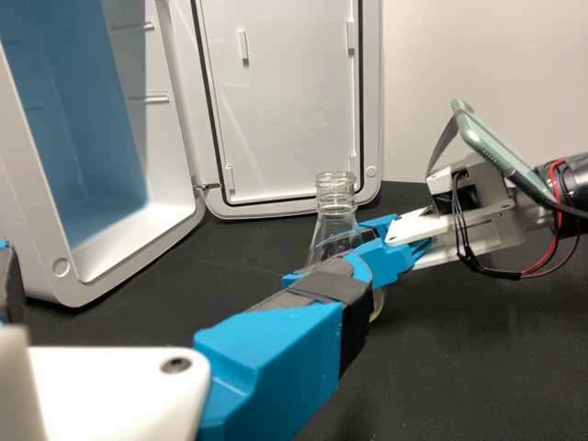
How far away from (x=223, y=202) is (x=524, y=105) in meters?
0.478

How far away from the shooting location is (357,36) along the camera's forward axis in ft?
1.783

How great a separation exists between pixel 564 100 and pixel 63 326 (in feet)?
2.344

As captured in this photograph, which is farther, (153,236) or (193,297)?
(153,236)

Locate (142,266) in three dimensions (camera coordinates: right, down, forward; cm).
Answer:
(-18.7, 5.6, 51.8)

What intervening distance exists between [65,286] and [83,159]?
316 millimetres

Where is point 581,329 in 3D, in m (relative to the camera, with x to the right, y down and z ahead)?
(0.245, 0.091, 0.353)

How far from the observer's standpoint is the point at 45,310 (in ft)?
1.476

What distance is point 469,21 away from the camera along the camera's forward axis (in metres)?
0.617

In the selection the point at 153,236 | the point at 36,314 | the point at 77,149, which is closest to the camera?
the point at 36,314

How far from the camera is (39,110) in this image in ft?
2.040

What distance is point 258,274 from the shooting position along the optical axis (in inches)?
18.96

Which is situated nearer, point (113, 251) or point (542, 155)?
point (113, 251)

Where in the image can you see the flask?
[335, 230]

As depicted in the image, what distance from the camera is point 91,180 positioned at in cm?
68.0

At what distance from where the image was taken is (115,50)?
56.1cm

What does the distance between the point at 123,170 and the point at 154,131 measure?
96mm

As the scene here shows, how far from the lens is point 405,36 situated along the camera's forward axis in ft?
2.140
